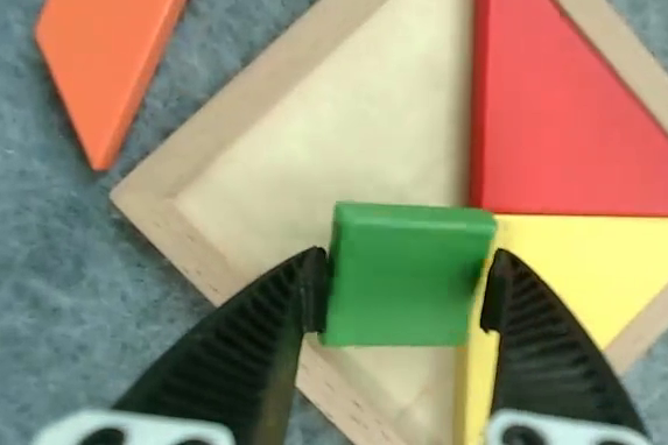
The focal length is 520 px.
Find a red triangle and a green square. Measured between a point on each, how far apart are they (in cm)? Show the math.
Red triangle: at (553, 119), depth ≈ 13.1 cm
Green square: at (405, 266), depth ≈ 11.4 cm
Difference in the image plane ≈ 5.1 cm
Depth difference = 13.1 − 11.4 = 1.7 cm
Distance = √(difference in the image plane² + depth difference²) = √(5.1² + 1.7²) = 5.4 cm
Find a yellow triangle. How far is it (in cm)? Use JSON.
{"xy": [598, 266], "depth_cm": 13.5}
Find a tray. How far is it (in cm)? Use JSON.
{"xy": [157, 193], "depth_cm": 12.0}
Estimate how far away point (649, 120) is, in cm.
13.5
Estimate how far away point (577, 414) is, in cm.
7.8
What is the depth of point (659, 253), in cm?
13.7
